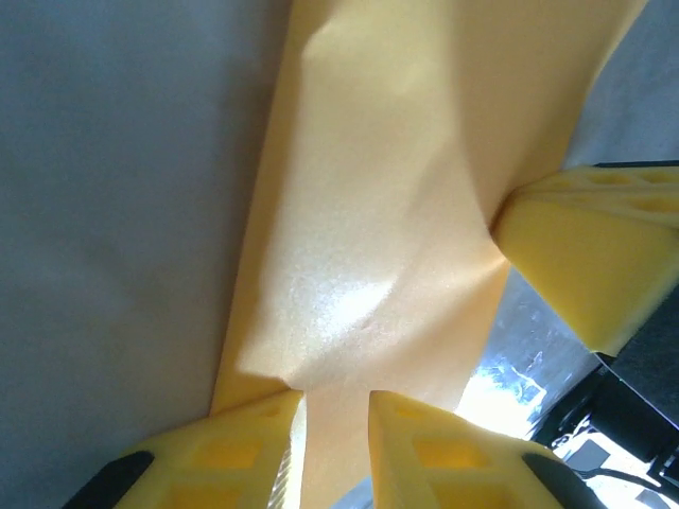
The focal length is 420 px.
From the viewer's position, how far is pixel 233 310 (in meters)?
0.068

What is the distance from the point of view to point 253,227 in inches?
2.44

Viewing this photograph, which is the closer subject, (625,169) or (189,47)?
(189,47)

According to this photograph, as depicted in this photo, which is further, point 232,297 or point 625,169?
point 625,169

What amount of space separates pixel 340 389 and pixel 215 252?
5.5cm

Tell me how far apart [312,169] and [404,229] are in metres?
0.029

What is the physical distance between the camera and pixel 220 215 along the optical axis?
5.8 centimetres

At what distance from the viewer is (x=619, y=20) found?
98 millimetres

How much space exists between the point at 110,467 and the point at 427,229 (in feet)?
0.231

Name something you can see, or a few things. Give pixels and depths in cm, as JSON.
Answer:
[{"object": "paper", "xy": [371, 212], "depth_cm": 7.5}]

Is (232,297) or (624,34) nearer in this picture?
(232,297)

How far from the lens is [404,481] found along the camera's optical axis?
0.190 feet

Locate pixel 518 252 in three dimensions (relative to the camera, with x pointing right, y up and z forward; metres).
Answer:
(0.047, 0.001, 0.105)

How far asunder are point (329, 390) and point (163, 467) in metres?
0.045

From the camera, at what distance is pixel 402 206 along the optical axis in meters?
0.080

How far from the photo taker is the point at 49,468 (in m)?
0.062

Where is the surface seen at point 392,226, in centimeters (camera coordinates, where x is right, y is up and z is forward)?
(1.2, 0.6, 8.1)

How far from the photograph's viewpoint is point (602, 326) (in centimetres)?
9.0
